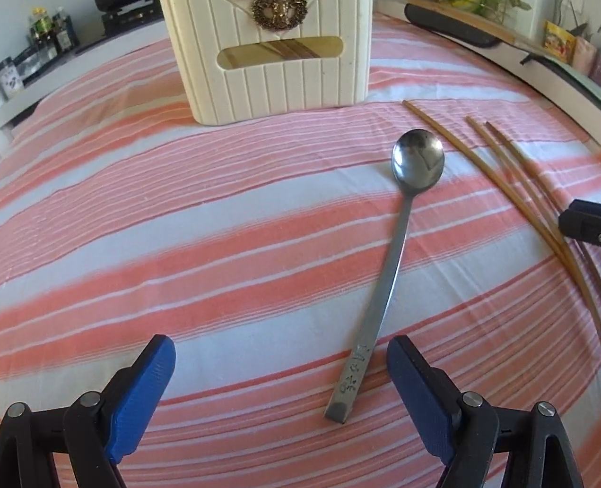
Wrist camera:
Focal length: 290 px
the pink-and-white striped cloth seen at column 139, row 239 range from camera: 152 mm
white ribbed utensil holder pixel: column 272, row 41
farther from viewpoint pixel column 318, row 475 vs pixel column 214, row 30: Pixel column 214, row 30
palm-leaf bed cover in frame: False
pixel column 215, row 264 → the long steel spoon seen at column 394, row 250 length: 91 mm
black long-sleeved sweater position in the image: Black long-sleeved sweater not found
